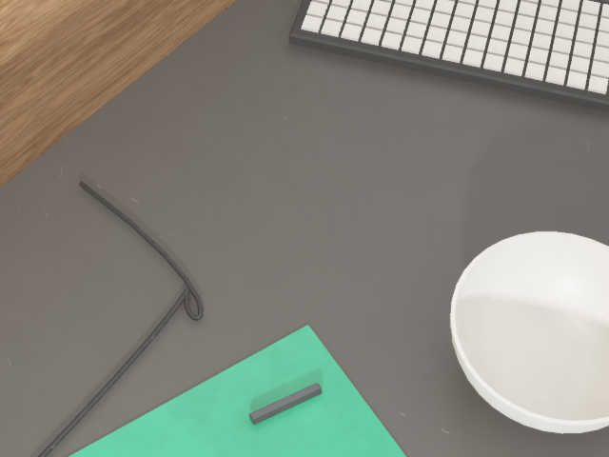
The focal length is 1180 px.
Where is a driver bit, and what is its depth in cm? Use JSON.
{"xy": [285, 404], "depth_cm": 87.7}
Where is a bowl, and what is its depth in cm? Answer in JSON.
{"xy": [538, 329], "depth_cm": 92.6}
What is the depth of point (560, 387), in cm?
89.8
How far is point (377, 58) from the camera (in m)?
1.083
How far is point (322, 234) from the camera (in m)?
0.978
